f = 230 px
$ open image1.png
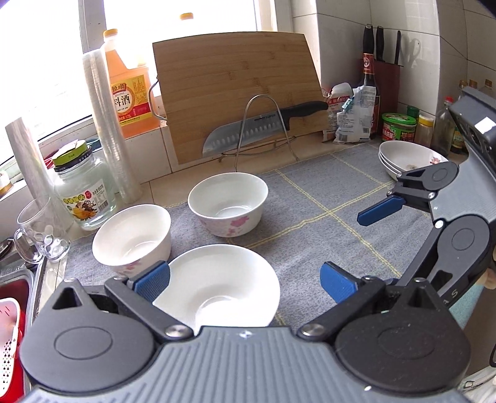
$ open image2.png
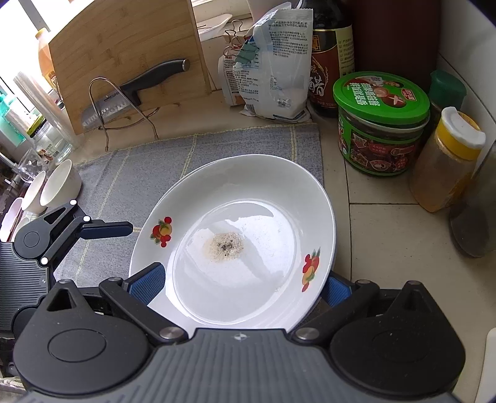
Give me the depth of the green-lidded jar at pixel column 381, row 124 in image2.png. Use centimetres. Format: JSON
{"result_cm": 15.8}

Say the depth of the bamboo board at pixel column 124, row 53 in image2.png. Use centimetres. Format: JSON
{"result_cm": 27.0}

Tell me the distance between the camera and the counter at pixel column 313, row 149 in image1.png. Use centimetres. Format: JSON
{"result_cm": 52.5}

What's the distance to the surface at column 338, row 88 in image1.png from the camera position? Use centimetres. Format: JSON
{"result_cm": 52.8}

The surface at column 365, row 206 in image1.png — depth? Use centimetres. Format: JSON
{"result_cm": 33.5}

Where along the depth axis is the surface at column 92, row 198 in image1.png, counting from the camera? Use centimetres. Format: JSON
{"result_cm": 33.0}

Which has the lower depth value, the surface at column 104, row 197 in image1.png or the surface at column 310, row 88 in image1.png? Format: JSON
{"result": "surface at column 104, row 197 in image1.png"}

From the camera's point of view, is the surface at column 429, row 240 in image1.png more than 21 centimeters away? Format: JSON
{"result": false}

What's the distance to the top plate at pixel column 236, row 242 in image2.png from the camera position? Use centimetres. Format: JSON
{"result_cm": 18.4}

